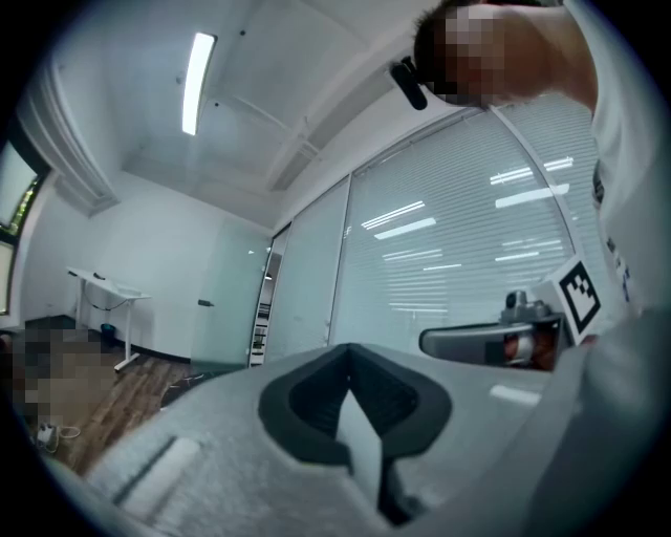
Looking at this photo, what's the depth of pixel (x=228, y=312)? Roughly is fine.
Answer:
Approximately 1.98 metres
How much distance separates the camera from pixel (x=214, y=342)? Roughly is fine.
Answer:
Approximately 1.76 metres
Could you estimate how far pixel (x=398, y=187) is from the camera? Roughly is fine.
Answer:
Approximately 0.83 metres
